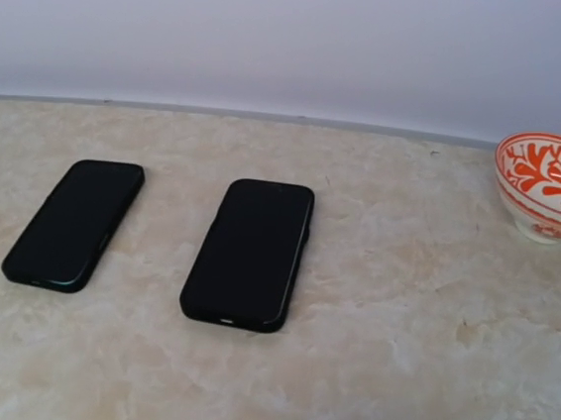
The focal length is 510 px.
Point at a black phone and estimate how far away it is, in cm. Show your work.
Position in the image: (242, 276)
Endpoints: (204, 240), (297, 266)
Apparent size = √((297 - 204)² + (266 - 240)²) = 97 px
True size ≈ 7.6 cm
Depth = focal length · true size / apparent size = 510 · 7.6 / 97 = 40.0 cm
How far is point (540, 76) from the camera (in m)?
0.456
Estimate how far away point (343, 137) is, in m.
0.507
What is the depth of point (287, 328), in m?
0.345
